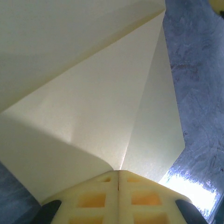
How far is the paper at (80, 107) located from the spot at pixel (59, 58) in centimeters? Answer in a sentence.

They're about 2 cm apart.

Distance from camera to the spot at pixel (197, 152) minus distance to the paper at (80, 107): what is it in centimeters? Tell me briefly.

by 9 cm

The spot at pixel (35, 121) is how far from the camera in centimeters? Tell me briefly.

Roughly 6 cm.

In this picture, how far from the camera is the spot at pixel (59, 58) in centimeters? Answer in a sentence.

That's 6 cm.

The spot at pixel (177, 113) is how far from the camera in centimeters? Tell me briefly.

Approximately 13 cm.

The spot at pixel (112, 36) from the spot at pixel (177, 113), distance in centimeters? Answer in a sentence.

I'd say 7 cm.

